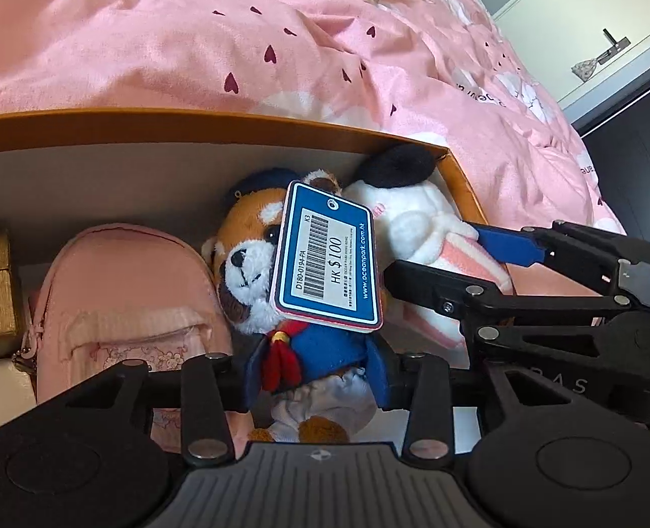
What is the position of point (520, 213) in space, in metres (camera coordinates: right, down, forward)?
(0.179, -0.044, 0.310)

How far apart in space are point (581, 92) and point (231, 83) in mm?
2201

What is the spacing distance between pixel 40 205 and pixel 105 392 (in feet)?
0.266

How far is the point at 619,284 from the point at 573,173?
39.8cm

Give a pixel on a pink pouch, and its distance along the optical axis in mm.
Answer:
(126, 295), 133 mm

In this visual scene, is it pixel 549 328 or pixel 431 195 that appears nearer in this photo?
pixel 549 328

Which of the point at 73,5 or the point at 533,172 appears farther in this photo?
the point at 533,172

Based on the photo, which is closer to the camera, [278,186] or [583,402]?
[583,402]

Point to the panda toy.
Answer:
[263,265]

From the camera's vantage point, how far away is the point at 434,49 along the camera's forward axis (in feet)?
1.604

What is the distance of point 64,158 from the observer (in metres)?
0.096

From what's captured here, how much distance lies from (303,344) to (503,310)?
0.074 m

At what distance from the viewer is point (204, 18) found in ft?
0.722

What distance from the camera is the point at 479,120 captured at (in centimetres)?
32.0

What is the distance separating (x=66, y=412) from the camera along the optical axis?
61mm

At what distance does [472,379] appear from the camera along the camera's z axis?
0.305 ft

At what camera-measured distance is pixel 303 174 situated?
176mm

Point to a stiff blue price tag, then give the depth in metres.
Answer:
[330,260], 0.133 metres

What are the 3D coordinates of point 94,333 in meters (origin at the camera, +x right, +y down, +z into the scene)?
(-0.084, 0.026, 0.118)

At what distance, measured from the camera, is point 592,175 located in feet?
2.476
